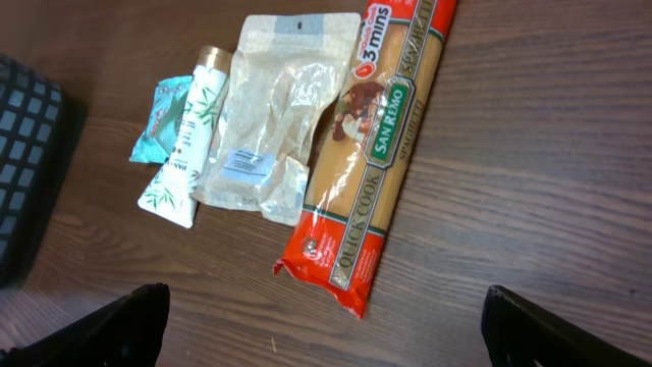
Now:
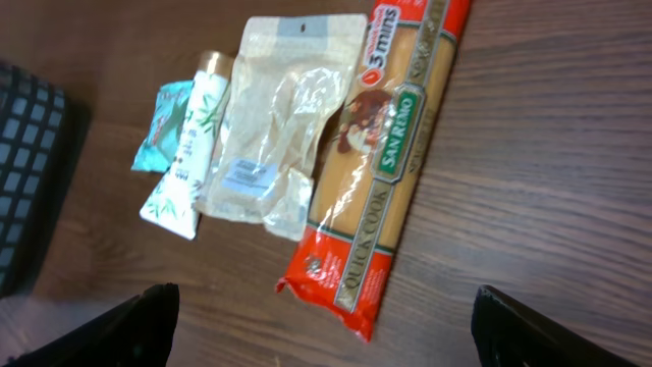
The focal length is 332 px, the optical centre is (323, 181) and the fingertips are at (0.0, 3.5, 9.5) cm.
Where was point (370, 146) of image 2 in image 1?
[363, 134]
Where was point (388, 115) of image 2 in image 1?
[380, 105]
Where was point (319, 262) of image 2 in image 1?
[315, 243]
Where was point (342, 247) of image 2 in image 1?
[337, 228]
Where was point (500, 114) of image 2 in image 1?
[483, 106]
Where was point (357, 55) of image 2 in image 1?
[351, 51]
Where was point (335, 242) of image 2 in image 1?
[330, 223]
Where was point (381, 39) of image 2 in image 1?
[374, 35]
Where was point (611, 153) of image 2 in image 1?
[582, 140]
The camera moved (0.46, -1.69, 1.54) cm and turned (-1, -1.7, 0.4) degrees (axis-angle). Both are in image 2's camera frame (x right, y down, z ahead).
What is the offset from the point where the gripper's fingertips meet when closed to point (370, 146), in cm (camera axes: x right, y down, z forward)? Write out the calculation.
Same point in image 1: (363, 134)
Lens distortion: small
Corrected for the turn = (363, 134) rotated by (1, 1.7, -0.4) degrees = (373, 128)
Shift in y = 128 − 146 = -18 px
Pixels from centre = 128 − 181 = -53 px
Depth = (focal length × move down − pixels from centre × move ahead) ÷ shift = (332 × (-1.69) − (-53) × 1.54) ÷ (-18) = (-561.08 − (-81.62)) ÷ (-18) = -479.46 ÷ (-18) = 26.6 cm
Right of the camera = (x − centre x) × depth ÷ focal length = (370 − 323) × 26.6 ÷ 332 = 3.8 cm
Down from the camera = (y − centre y) × depth ÷ focal length = (146 − 181) × 26.6 ÷ 332 = -2.8 cm
Offset = (right, down, depth) − fingertips = (3.8, -2.8, 26.6) − (0.0, 3.5, 9.5) = (3.8, -6.3, 17.1) cm
If I closed now, would that point be between the fingertips? no
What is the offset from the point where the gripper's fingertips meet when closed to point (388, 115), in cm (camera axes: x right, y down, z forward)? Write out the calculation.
Same point in image 1: (380, 105)
Lens distortion: small
Corrected for the turn = (380, 105) rotated by (1, 1.7, -0.4) degrees = (390, 98)
Shift in y = 98 − 115 = -17 px
Pixels from centre = 98 − 181 = -83 px
Depth = (focal length × move down − pixels from centre × move ahead) ÷ shift = (332 × (-1.69) − (-83) × 1.54) ÷ (-17) = (-561.08 − (-127.82)) ÷ (-17) = -433.26 ÷ (-17) = 25.5 cm
Right of the camera = (x − centre x) × depth ÷ focal length = (388 − 323) × 25.5 ÷ 332 = 5.0 cm
Down from the camera = (y − centre y) × depth ÷ focal length = (115 − 181) × 25.5 ÷ 332 = -5.1 cm
Offset = (right, down, depth) − fingertips = (5.0, -5.1, 25.5) − (0.0, 3.5, 9.5) = (5.0, -8.6, 16.0) cm
If I closed now, would that point be between the fingertips? no
